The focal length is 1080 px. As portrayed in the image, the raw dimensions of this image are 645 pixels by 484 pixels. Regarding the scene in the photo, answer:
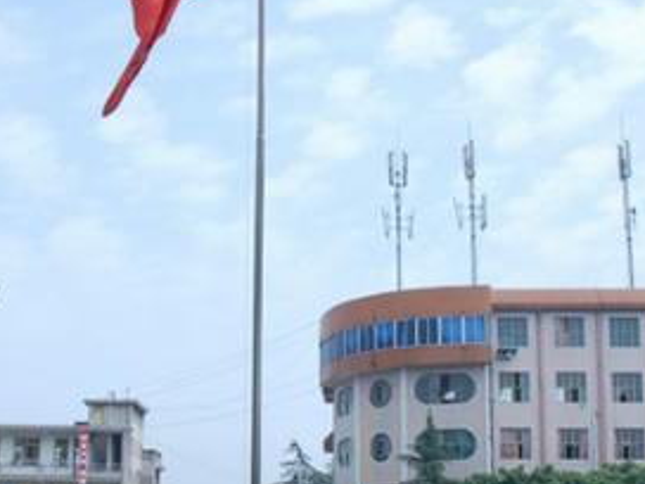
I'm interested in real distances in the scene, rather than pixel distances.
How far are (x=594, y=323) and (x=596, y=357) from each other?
1.71 meters

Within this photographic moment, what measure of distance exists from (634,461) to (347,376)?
14.7 meters

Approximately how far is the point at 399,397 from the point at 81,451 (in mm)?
16387

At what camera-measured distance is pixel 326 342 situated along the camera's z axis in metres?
60.5

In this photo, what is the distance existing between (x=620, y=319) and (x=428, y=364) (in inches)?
388

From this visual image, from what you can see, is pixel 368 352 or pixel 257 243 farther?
pixel 368 352

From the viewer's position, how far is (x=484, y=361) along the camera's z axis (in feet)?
177

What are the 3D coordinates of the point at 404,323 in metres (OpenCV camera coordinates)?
(4.11, 4.19, 55.52)

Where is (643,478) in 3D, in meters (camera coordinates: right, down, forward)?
(14.03, 10.41, 48.56)

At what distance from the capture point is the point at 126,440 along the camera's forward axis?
2304 inches

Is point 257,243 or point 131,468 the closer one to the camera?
point 257,243

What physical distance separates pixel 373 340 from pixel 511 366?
695 cm

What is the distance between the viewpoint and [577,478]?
162 ft

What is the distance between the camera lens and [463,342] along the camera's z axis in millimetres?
54140

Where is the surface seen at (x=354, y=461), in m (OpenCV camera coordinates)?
(1.69, 11.60, 56.96)

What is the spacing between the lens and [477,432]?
53.8m

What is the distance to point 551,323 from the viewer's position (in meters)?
55.6

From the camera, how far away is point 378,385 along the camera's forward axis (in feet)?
187

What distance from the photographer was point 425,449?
51.8 m

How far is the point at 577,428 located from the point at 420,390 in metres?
7.80
